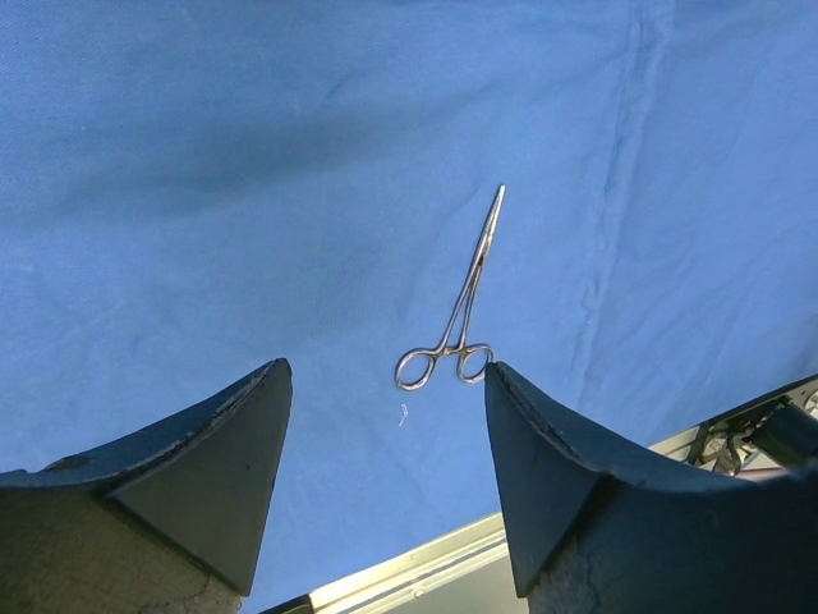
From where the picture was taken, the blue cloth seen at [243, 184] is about 19.9 cm away.
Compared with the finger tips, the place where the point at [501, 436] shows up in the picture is lower.
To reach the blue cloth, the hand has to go left.
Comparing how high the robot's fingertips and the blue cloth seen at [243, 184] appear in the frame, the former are lower.
